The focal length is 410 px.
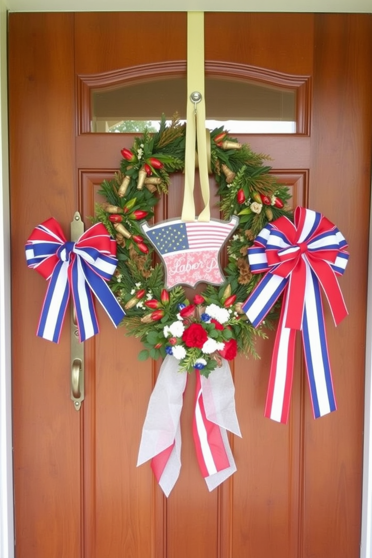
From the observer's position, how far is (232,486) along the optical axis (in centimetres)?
125

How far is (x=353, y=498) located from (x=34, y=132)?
146cm

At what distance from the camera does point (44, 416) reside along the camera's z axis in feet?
4.08

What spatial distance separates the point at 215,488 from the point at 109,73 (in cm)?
128

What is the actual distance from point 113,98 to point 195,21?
316 millimetres

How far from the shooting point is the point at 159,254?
1.14 meters

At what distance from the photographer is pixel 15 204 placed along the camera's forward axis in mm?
1209

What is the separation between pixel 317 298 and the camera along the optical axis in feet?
3.70

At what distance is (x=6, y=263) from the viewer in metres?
1.18

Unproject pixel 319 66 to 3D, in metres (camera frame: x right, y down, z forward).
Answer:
(0.39, -0.62, 1.19)

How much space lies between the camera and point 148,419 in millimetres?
1164

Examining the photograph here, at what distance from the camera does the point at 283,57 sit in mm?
1182

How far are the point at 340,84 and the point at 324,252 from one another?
1.69ft

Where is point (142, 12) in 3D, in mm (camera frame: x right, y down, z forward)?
(-124, -762, 1169)

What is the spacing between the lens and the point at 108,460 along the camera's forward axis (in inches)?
49.1

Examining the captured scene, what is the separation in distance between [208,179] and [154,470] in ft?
2.78

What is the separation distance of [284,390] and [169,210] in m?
0.61

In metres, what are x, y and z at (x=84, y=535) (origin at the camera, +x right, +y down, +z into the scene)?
(-0.31, 0.79, 1.26)
